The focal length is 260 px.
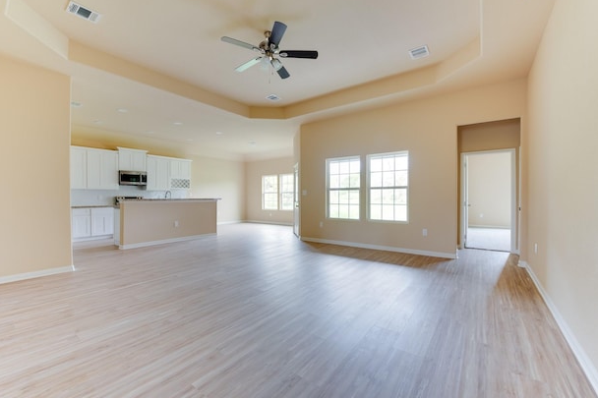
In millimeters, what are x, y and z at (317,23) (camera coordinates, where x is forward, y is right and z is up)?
(3106, 215, 2106)

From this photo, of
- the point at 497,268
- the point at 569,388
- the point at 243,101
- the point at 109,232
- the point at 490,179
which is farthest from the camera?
the point at 490,179

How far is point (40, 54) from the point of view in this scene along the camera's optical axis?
3194 mm

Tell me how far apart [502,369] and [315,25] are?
370 centimetres

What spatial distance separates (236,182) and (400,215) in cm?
760

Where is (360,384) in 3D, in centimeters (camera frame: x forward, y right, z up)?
(157, 37, -112)

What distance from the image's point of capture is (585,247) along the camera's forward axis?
1821 mm

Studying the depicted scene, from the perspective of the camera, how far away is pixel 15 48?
3072 mm

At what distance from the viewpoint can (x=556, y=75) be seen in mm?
2545

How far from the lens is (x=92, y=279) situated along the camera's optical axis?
11.4 ft

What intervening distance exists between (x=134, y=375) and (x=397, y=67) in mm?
4947

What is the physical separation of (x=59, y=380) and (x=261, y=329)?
51.4 inches

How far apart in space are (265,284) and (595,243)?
2953mm

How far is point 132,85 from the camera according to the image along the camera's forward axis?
4133mm

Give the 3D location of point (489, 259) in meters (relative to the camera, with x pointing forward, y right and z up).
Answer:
(4.55, 3.29, -1.06)

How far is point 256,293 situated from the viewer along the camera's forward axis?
301 centimetres

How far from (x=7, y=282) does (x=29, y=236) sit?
0.61 m

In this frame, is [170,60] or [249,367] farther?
[170,60]

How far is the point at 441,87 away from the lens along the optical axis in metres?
4.39

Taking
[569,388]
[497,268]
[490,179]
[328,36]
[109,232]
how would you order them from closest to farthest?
[569,388], [328,36], [497,268], [109,232], [490,179]

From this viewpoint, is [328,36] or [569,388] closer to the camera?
[569,388]

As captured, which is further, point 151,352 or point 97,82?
point 97,82

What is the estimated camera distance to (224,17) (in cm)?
299
